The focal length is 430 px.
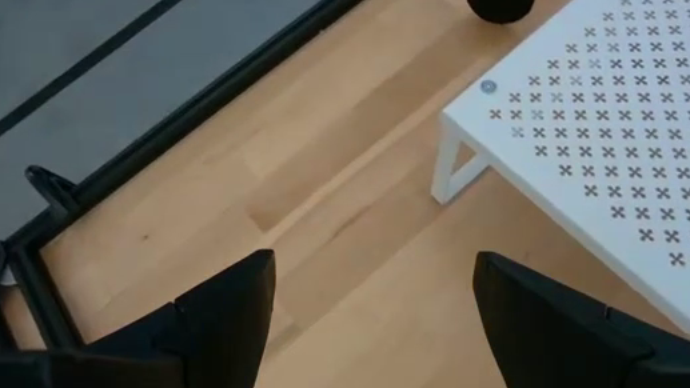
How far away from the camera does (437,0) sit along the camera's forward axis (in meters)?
0.473

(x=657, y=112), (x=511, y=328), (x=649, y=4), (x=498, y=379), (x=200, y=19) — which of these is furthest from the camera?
(x=200, y=19)

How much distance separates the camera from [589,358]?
6.6 centimetres

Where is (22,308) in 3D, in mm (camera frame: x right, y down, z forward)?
(-290, 103, 376)

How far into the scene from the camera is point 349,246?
38.3 centimetres

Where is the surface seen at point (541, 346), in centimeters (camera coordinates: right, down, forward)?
(3.5, 2.7, 7.8)

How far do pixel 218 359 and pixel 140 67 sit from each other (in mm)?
1753

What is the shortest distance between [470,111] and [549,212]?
0.230 feet

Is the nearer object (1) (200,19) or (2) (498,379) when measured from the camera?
(2) (498,379)

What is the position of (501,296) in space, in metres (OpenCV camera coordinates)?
(0.033, 0.022, 0.092)

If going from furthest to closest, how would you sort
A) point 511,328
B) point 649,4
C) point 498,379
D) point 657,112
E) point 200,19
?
point 200,19 → point 498,379 → point 649,4 → point 657,112 → point 511,328

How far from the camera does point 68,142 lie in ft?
4.886

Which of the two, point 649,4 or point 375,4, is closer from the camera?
point 649,4

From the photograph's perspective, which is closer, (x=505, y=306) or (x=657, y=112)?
(x=505, y=306)

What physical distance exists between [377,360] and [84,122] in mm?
1561

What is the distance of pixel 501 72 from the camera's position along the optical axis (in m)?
0.255

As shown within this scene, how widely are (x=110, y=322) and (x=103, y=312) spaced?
11 mm

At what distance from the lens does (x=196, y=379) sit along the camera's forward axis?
0.062m

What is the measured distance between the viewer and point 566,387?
0.072 m

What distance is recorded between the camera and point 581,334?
6.8 centimetres

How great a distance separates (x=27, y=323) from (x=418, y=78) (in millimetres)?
429

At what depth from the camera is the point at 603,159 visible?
0.229 m

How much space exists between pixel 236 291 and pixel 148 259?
359mm
